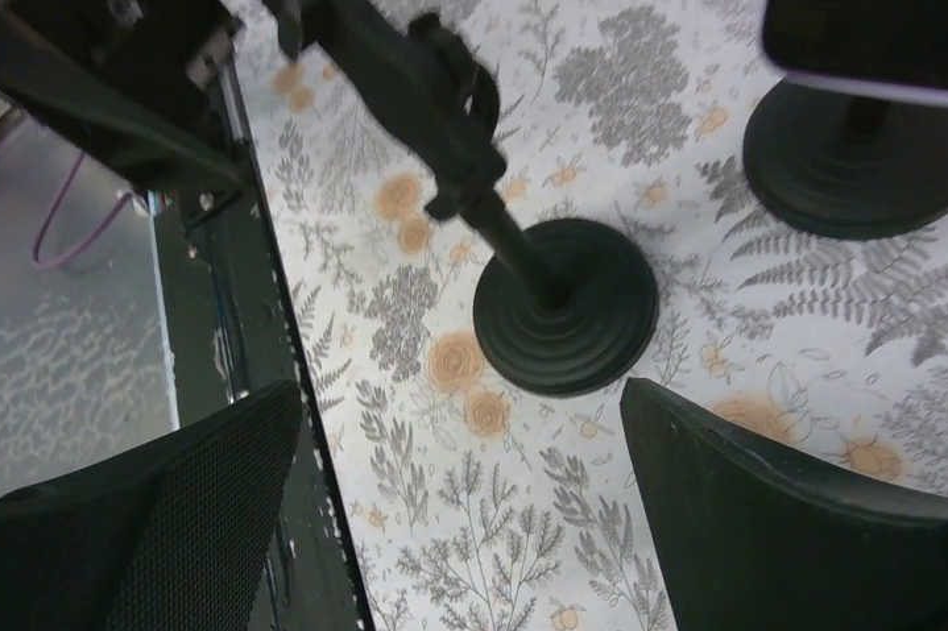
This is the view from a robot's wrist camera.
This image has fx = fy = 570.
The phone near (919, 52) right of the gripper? Yes.
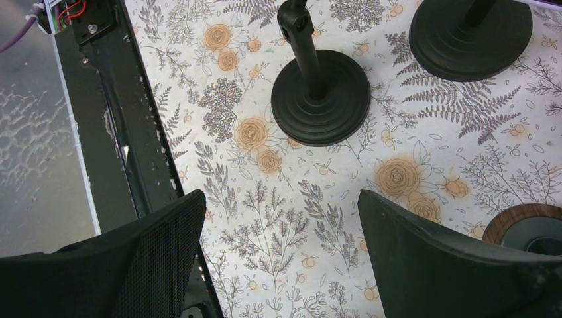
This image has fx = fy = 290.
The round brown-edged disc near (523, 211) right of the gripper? Yes.
